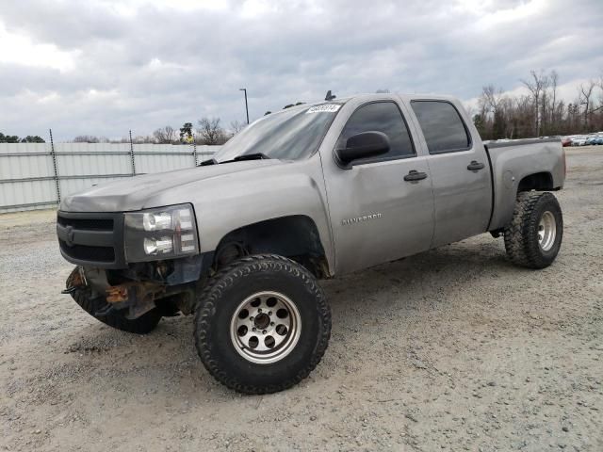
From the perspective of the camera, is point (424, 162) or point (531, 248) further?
point (531, 248)

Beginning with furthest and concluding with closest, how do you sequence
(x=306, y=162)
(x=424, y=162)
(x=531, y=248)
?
(x=531, y=248)
(x=424, y=162)
(x=306, y=162)

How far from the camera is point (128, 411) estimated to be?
2.91m

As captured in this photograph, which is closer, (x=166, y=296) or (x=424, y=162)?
(x=166, y=296)

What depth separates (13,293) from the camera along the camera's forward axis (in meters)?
5.60

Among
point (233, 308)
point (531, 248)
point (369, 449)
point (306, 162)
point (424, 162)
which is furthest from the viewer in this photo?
point (531, 248)

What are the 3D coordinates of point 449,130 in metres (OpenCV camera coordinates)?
(1.45, -0.94, 4.52)

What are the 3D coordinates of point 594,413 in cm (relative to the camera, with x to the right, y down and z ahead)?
(160, 103, 252)

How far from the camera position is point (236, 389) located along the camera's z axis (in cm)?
284

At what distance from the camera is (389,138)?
397cm

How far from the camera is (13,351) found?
3.88m

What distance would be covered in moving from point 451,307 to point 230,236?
92.3 inches

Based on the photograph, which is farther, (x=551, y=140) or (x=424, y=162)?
(x=551, y=140)

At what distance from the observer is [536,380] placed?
2.90m

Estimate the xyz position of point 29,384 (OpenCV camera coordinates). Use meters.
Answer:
(-1.95, 1.14, 3.31)

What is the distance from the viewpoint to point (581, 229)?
286 inches

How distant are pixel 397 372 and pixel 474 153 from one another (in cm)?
246

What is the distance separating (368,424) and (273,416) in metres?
0.56

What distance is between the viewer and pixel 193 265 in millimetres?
2793

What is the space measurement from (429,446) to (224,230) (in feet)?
5.37

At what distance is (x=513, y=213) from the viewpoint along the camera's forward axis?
16.4 ft

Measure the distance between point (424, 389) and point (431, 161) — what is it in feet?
6.70

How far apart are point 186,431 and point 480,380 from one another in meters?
1.84
